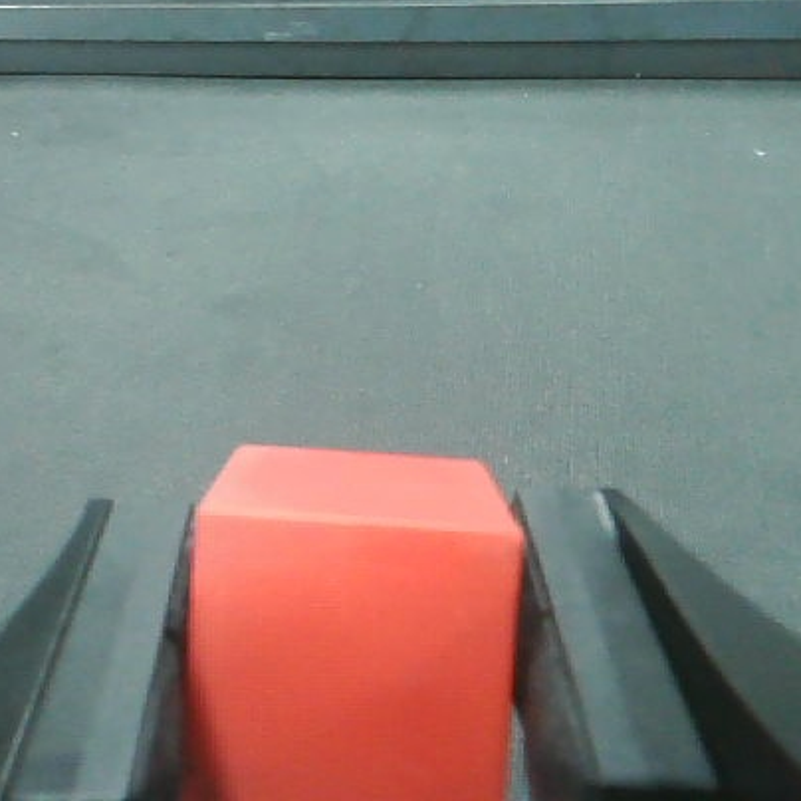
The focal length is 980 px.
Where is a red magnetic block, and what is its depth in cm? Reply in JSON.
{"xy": [355, 577], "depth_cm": 9.6}
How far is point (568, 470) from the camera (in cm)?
51.0
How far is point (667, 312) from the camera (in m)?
0.63
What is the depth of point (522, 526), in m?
0.10
